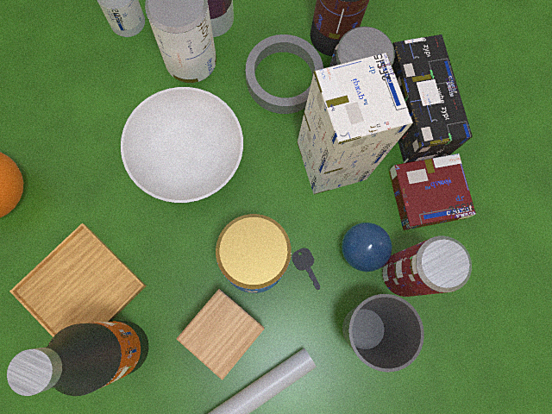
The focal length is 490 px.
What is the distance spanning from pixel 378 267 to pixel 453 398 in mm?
175

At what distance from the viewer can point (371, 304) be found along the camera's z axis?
526mm

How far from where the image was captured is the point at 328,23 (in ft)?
1.894

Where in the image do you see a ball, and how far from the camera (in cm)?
(366, 247), 53.3 cm

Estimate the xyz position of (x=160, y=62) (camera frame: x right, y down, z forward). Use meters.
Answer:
(-0.149, -0.187, 0.631)

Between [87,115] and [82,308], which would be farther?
[87,115]

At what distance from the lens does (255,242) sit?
0.475 meters

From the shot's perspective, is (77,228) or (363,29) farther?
(77,228)

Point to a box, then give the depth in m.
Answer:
(431, 191), 0.578 m

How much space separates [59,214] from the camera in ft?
1.916

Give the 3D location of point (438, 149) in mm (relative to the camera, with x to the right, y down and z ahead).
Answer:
(192, -68, 576)

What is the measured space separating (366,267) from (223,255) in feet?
0.555

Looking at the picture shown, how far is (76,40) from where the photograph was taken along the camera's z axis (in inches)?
24.91

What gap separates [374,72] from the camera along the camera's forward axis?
17.00 inches

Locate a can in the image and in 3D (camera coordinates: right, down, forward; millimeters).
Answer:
(428, 268), at (141, 57, 452)

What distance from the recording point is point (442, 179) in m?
0.581

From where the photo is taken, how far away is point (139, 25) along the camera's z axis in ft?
2.060

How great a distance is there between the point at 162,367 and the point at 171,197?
0.194m

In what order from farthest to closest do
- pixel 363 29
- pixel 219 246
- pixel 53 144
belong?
1. pixel 53 144
2. pixel 363 29
3. pixel 219 246

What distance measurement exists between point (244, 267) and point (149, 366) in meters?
0.185

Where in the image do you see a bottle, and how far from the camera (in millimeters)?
(80, 359), 381 millimeters
